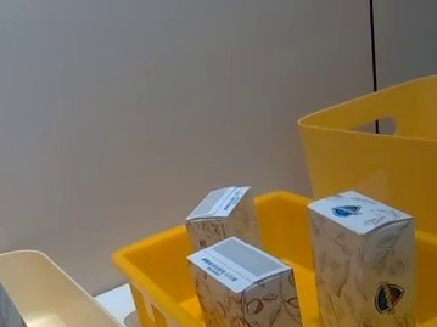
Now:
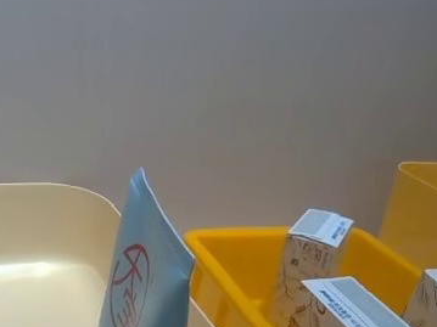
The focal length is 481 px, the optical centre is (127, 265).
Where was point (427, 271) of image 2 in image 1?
[310, 205]
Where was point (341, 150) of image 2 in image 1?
[246, 129]
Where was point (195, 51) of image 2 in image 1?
[67, 101]
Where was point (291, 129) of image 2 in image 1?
[188, 130]
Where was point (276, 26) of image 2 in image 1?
[129, 52]
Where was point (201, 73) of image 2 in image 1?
[81, 116]
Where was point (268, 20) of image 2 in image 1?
[119, 51]
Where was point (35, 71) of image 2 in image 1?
out of view
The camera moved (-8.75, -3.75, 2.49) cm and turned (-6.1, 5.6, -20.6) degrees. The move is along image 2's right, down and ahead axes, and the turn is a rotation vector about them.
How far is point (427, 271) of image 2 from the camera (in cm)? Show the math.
Same point in image 1: (310, 205)
Lens distortion: small
With the camera's turn undone = (310, 205) rotated by (6.1, -5.6, 20.6) degrees = (279, 215)
Shift in x = 279 - 427 = -148 px
Pixels from centre = 279 - 127 = 152 px
Depth = (focal length × move right - pixels from centre × move ahead) / shift = (481 × (-8.75) - 152 × 2.49) / (-148) = (-4208.75 - 378.48) / (-148) = -4587.23 / (-148) = 31.0 cm
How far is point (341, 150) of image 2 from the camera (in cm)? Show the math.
Same point in image 1: (246, 129)
Lens distortion: small
With the camera's turn undone = (246, 129) rotated by (6.1, -5.6, 20.6) degrees = (250, 120)
Shift in x = 250 - 341 = -91 px
Pixels from centre = 250 - 127 = 123 px
Depth = (focal length × move right - pixels from centre × move ahead) / shift = (481 × (-8.75) - 123 × 2.49) / (-91) = (-4208.75 - 306.27) / (-91) = -4515.02 / (-91) = 49.6 cm
